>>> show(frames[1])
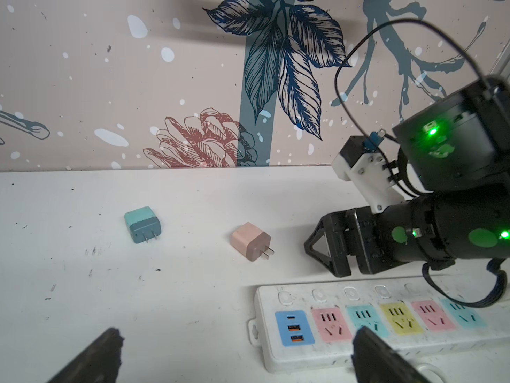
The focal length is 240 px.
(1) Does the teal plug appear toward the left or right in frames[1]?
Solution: left
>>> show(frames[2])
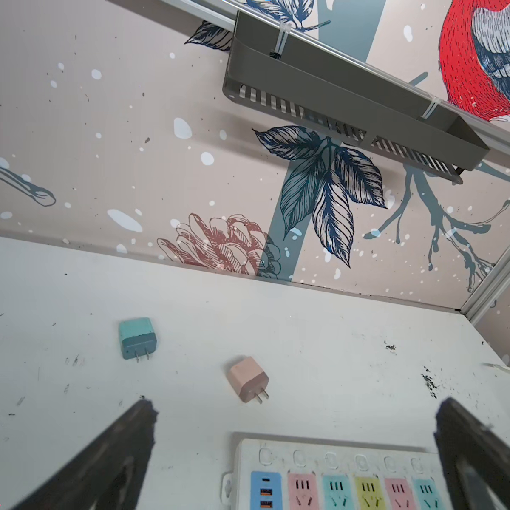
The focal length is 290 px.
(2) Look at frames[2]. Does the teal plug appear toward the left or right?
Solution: left
